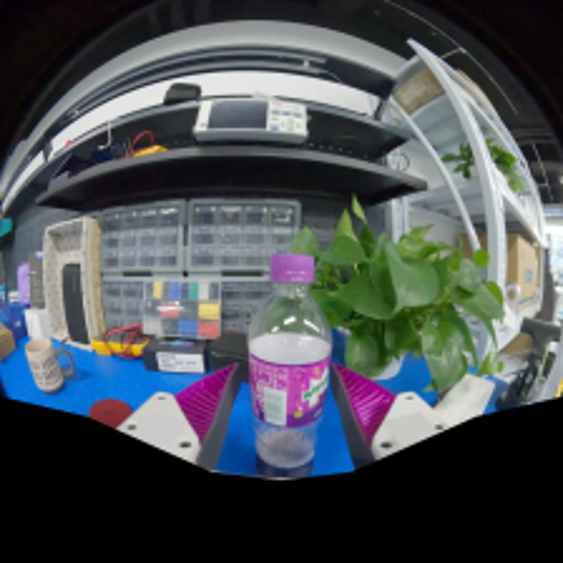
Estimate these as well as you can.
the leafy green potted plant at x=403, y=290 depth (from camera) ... 158mm
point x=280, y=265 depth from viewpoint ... 138mm
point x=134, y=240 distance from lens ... 468mm
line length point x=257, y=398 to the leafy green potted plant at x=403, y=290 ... 139mm
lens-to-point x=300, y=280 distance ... 137mm
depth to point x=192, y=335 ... 444mm
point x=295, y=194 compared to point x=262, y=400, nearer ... point x=262, y=400
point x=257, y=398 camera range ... 140mm
